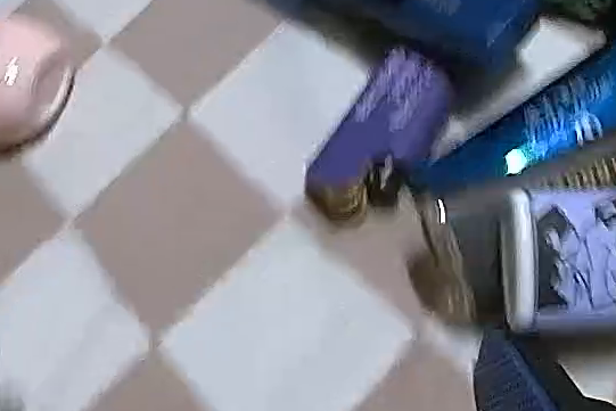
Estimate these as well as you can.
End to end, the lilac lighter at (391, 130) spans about 39 mm.
